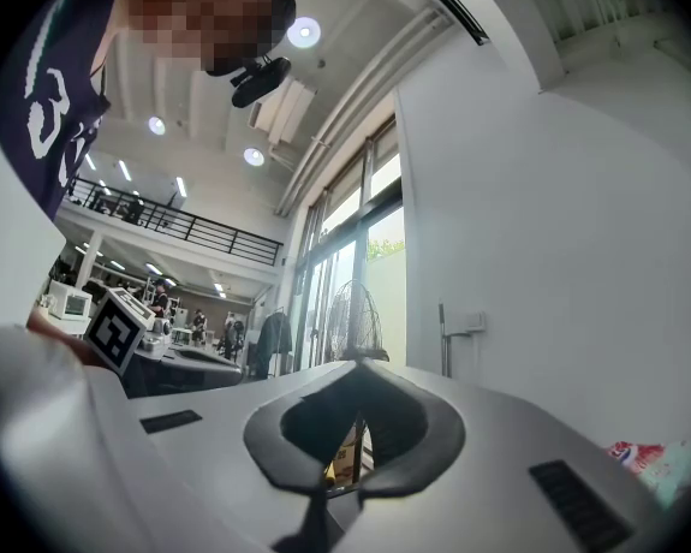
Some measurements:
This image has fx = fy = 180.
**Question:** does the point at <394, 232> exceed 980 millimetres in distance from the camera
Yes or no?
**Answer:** Yes

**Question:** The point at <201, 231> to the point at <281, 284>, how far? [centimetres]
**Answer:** Roughly 279.6 centimetres

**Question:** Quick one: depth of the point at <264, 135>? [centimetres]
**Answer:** Roughly 388.0 centimetres

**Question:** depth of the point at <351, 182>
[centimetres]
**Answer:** Roughly 331.8 centimetres

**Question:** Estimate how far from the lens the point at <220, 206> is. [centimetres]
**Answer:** Roughly 450.1 centimetres

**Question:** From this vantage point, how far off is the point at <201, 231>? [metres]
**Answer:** Roughly 4.237 metres

